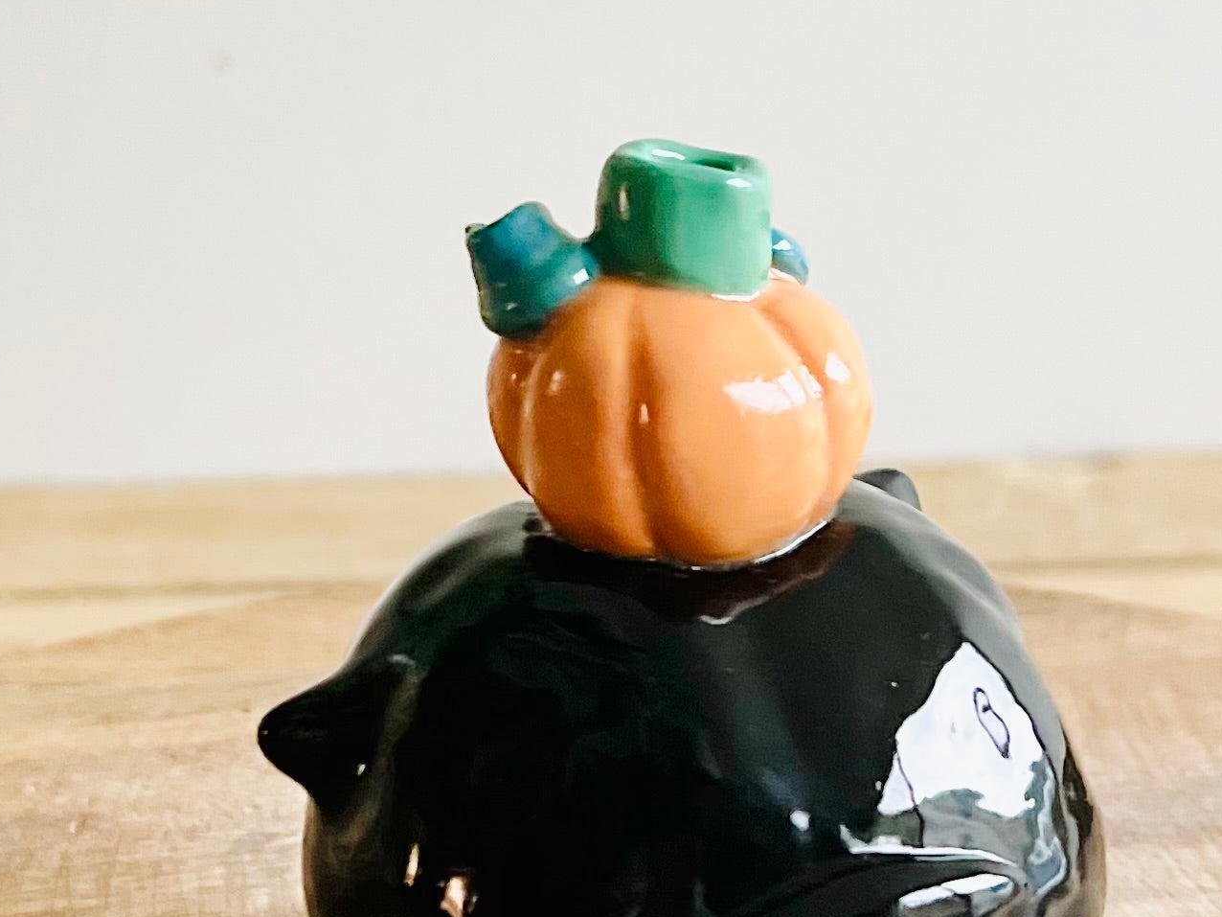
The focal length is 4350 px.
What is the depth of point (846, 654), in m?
0.420
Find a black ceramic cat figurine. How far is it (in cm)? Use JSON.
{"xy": [685, 757], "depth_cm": 41.1}
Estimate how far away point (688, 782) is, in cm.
41.0
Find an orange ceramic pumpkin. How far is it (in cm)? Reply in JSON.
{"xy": [685, 417], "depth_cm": 42.2}
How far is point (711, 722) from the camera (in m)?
0.413
